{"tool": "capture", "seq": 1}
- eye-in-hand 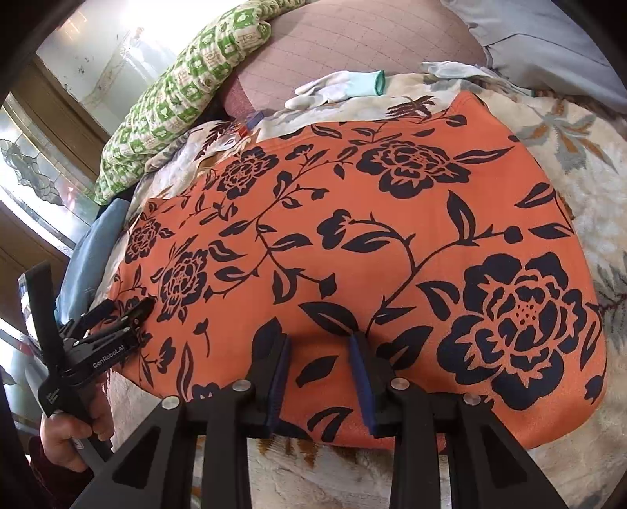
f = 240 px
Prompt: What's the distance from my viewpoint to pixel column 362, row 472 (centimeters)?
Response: 9.2 centimetres

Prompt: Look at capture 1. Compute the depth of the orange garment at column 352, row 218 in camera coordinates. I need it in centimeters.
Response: 14.4 centimetres

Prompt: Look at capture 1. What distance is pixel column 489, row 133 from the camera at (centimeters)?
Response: 12.7 centimetres

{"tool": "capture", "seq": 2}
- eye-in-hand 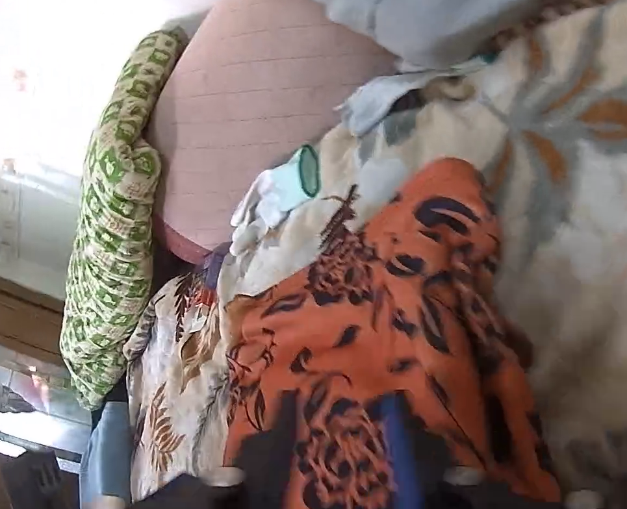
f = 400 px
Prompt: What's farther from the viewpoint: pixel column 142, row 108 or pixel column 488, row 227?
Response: Pixel column 142, row 108

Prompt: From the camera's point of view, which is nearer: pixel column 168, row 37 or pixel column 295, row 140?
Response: Pixel column 295, row 140

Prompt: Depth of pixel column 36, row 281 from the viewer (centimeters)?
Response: 121.4 centimetres

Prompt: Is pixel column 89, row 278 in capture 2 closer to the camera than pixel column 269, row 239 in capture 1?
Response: No

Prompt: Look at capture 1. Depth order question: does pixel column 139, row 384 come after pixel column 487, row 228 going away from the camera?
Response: Yes

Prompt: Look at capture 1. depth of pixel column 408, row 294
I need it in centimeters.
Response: 11.0 centimetres

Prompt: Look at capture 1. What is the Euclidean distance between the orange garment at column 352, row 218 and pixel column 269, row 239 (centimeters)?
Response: 6.3 centimetres

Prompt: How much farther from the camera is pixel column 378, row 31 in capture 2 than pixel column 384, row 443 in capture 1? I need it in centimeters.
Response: 14.9 centimetres

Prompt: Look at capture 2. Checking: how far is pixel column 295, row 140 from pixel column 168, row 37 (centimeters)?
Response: 39.1 centimetres

